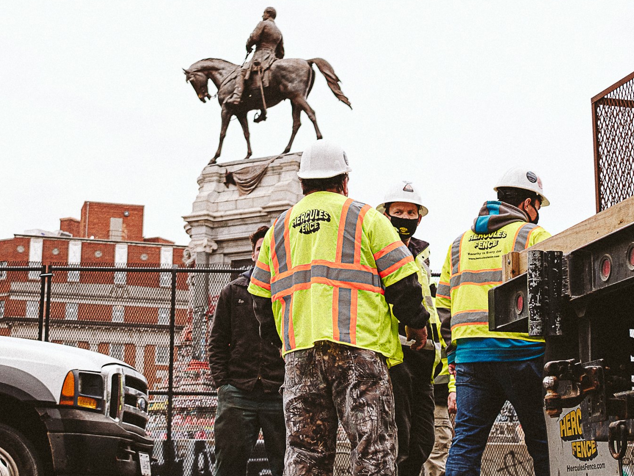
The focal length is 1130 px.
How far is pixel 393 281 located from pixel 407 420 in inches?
74.8

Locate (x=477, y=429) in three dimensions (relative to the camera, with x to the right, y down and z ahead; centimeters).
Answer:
(86, 102, 608)

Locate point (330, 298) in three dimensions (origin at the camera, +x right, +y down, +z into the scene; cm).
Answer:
(6, 28, 530)

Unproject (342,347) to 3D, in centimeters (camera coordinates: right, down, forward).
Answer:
(12, 51, 527)

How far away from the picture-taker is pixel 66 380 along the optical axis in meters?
7.68

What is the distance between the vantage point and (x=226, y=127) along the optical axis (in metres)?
25.4

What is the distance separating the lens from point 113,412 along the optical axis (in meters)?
8.22

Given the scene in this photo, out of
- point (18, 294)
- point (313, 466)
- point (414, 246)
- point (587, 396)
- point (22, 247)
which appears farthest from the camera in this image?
point (22, 247)

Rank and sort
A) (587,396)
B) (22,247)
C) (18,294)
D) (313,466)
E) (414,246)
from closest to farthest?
(587,396) → (313,466) → (414,246) → (18,294) → (22,247)

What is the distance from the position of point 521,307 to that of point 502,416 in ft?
30.4

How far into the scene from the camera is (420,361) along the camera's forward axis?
7.29m

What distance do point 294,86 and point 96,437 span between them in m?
17.6

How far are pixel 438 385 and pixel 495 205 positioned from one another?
3.16 meters

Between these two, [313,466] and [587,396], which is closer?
[587,396]

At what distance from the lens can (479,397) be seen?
20.2 feet

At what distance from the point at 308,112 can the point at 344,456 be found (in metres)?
12.6

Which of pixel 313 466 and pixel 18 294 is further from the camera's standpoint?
pixel 18 294

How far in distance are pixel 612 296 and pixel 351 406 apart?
1.42 m

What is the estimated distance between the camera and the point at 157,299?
1327cm

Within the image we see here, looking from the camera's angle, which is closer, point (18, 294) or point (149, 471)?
point (149, 471)

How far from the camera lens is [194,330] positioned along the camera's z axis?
15.7 metres

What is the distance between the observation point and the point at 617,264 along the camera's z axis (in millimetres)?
4013

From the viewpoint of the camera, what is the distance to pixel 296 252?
552 cm
